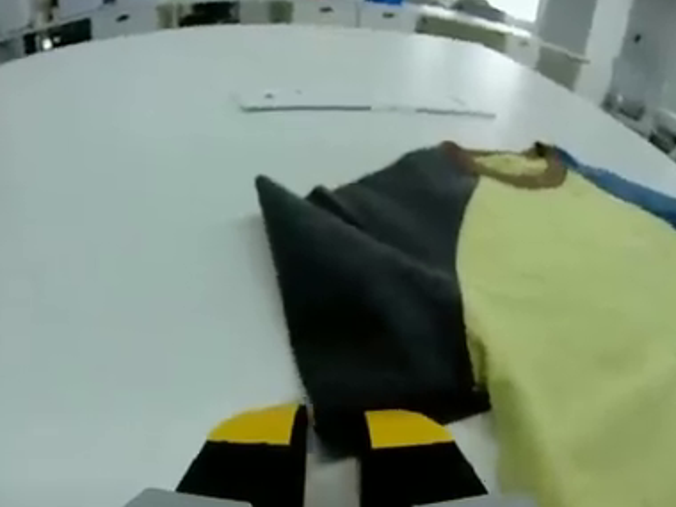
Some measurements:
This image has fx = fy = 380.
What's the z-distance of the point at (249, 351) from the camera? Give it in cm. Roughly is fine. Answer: 14 cm.
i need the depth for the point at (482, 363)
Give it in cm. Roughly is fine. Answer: 14 cm.
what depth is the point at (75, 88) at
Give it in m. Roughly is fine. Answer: 0.38 m.
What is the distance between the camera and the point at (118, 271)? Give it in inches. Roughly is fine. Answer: 6 in.
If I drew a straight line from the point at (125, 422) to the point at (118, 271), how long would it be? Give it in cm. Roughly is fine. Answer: 8 cm.
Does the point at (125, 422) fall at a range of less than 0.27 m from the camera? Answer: Yes.
